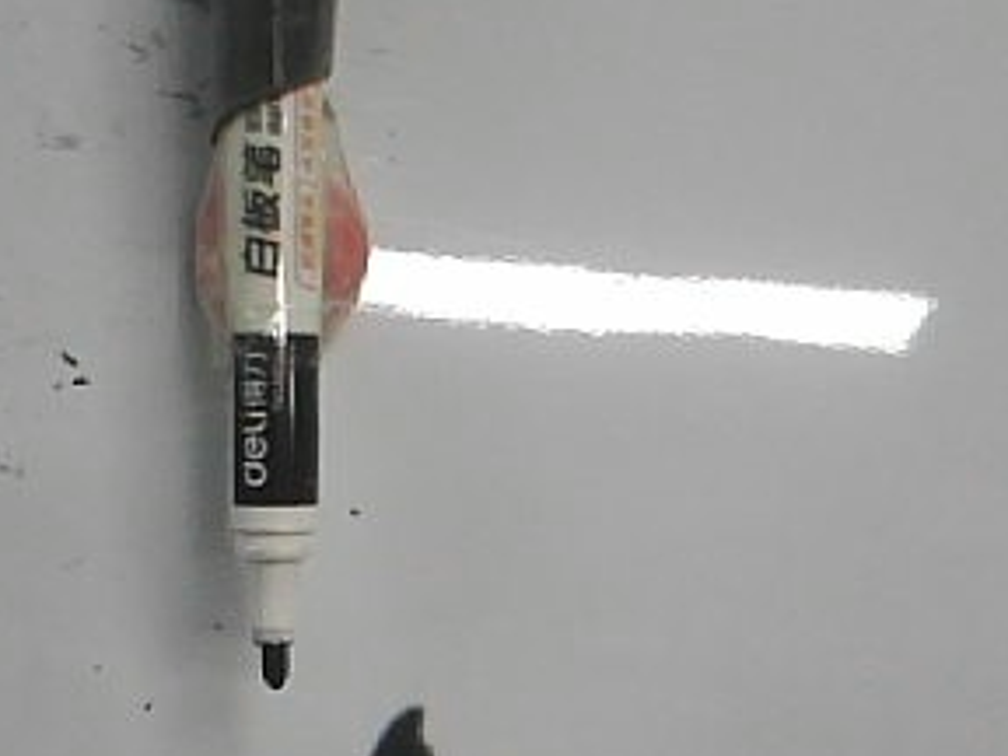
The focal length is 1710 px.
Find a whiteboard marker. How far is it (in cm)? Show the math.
Position in the image: (274, 218)
Edge pixels: (220, 251), (325, 249)
Apparent span = sqrt((325 - 220)**2 + (251 - 249)**2) = 105 px
Physical span ~ 1.7 cm
Depth = focal length * physical span / apparent span = 1710 * 1.7 / 105 = 27.7 cm
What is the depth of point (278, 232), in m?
0.271
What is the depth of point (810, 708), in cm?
31.1
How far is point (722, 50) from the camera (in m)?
0.298
